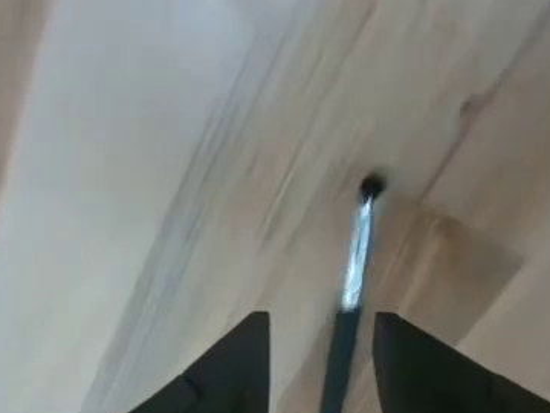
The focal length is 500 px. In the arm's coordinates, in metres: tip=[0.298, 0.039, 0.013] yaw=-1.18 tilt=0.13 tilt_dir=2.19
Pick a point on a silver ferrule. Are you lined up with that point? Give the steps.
Silver ferrule: at (359, 251)
Spot straight below the gripper: (330, 287)
Gap right in the image ≈ 0.007 m
Gap up in the image ≈ 0.011 m
Image right, in the arm's axes = (cos(yaw), sin(yaw)) = (cos(-1.18), sin(-1.18)) = (0.381, -0.925)
Image up, in the arm's axes = (-sin(yaw), cos(yaw)) = (0.925, 0.381)
Move = gap right × image right + gap up × image up = 0.007 × (0.381, -0.925) + 0.011 × (0.925, 0.381) = (0.013, -0.002) m
Target = tip + move = (0.298, 0.039) + (0.013, -0.002) = (0.311, 0.037) m
Length of the move = √(0.013² + (-0.002)²) = 0.013 m
Lined up (within 0.02 m)? 0.013 < 0.02, so yes
